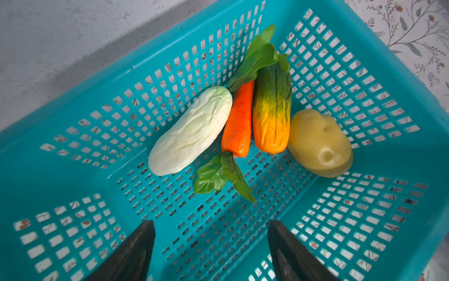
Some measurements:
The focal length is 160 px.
Input: Sweeping the yellow potato closer to the carrot: fingers go on which side of the yellow potato, left or right, in the camera view?
(a) left (b) right
Output: b
Input: Sliding the carrot straight sideways in the image until it meets the yellow potato, which direction would it travel: right or left?
(a) left (b) right
Output: b
